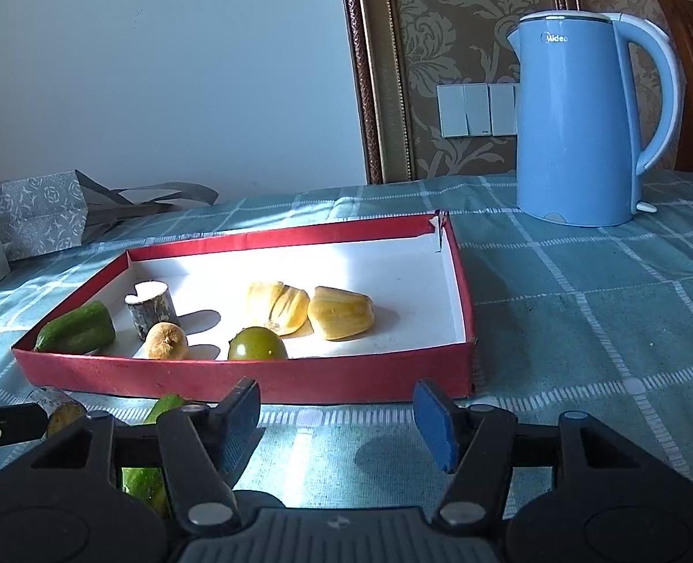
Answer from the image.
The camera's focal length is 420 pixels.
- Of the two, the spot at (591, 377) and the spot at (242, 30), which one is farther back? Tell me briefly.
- My answer is the spot at (242, 30).
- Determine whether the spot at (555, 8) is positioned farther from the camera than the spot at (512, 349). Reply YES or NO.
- YES
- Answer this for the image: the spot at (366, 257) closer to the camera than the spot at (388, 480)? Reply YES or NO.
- NO
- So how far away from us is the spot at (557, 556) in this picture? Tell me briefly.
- Close to 4.4 centimetres.
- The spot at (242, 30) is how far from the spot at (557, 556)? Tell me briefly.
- ~81.1 centimetres
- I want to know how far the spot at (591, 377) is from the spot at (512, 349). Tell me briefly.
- Around 5.3 centimetres.
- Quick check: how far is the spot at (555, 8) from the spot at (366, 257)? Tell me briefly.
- Around 59.7 centimetres, point to point.
